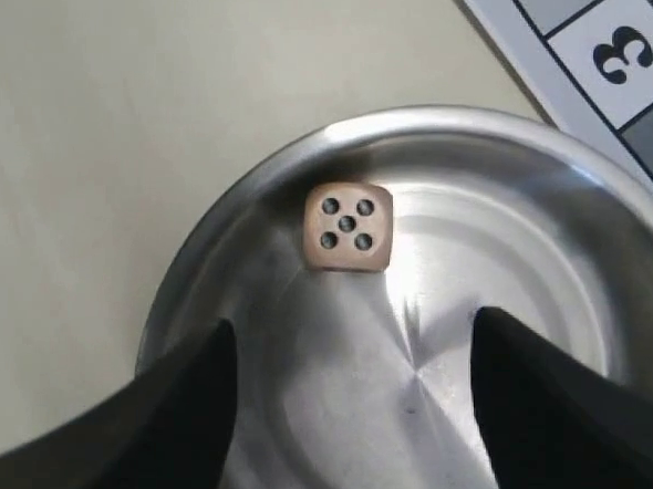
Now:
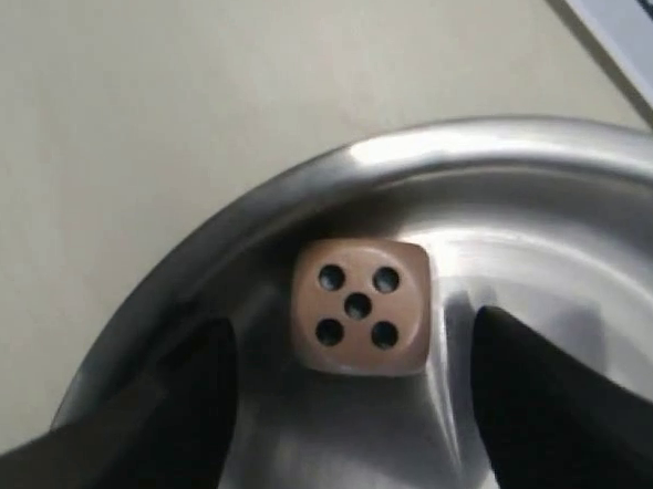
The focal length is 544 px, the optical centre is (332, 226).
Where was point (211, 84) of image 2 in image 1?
[242, 78]
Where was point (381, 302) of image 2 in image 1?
[361, 222]
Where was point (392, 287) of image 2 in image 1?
[369, 212]
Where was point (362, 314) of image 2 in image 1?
[349, 229]
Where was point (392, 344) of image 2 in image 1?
[368, 248]
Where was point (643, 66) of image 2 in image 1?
[536, 76]
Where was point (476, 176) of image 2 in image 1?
[422, 141]
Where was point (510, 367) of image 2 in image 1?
on the gripper
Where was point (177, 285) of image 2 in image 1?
[236, 205]
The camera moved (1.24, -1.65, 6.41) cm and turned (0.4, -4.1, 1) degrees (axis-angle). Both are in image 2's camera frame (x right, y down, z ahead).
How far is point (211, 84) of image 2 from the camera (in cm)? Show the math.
Match in image 1: (242, 78)
Lens distortion: small
Corrected for the turn = (242, 78) rotated by (-0.4, 4.1, -1) degrees = (279, 85)
Shift in x = 279 - 211 = 68 px
Pixels from centre = 279 - 332 = -53 px
Depth = (focal length * move right - pixels from centre * move ahead) / shift = (544 * 1.24 - (-53) * 6.41) / 68 = (674.56 - (-339.73)) / 68 = 1014.29 / 68 = 14.9 cm
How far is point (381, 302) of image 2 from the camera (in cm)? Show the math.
Match in image 1: (361, 222)
Lens distortion: small
Corrected for the turn = (361, 222) rotated by (-0.4, 4.1, -1) degrees = (400, 225)
Shift in y = 225 - 302 = -77 px
Pixels from centre = 225 - 226 = -1 px
Depth = (focal length * move down - pixels from centre * move ahead) / shift = (544 * (-1.65) - (-1) * 6.41) / (-77) = (-897.6 - (-6.41)) / (-77) = -891.19 / (-77) = 11.6 cm
